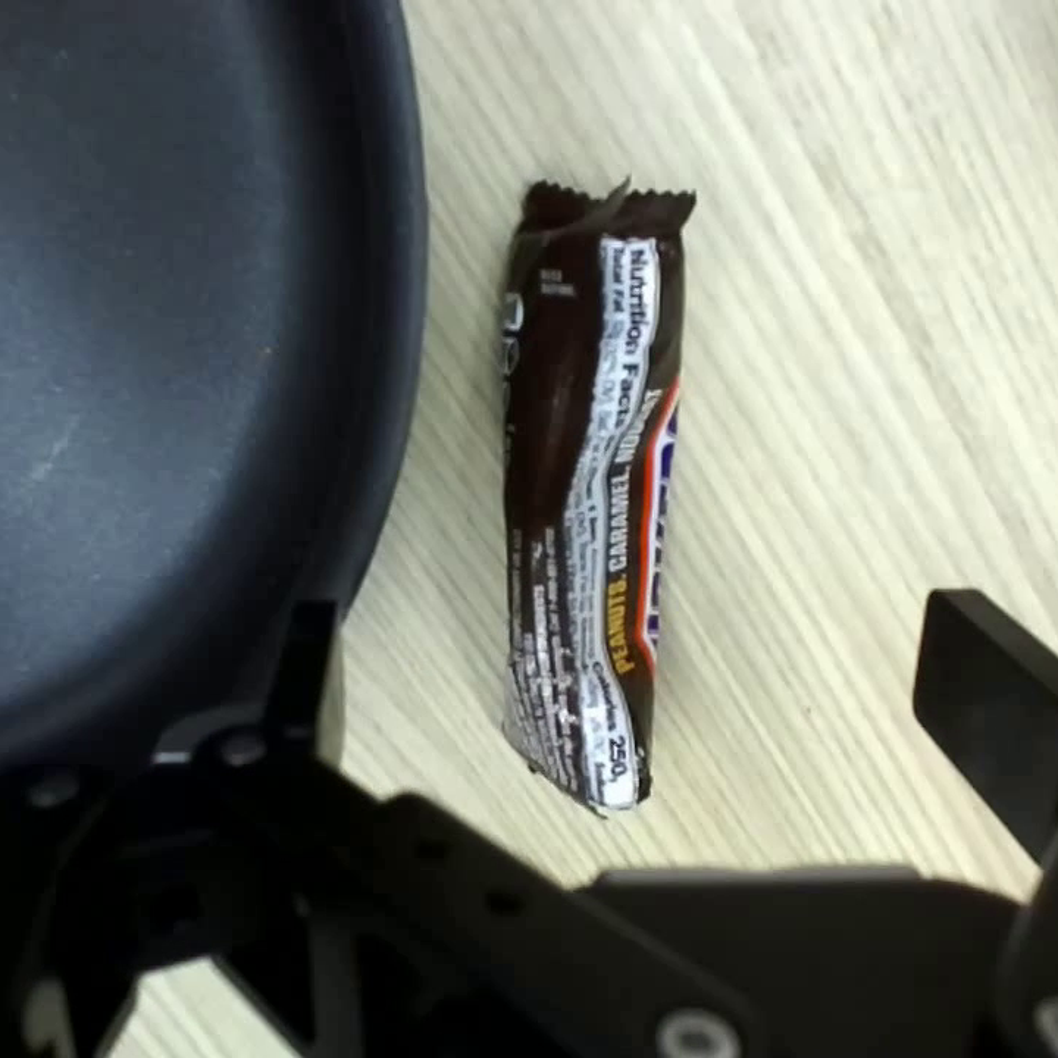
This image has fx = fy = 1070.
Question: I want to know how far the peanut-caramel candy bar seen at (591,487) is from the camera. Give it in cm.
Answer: 20.5 centimetres

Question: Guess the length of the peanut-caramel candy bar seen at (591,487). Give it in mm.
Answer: 116 millimetres

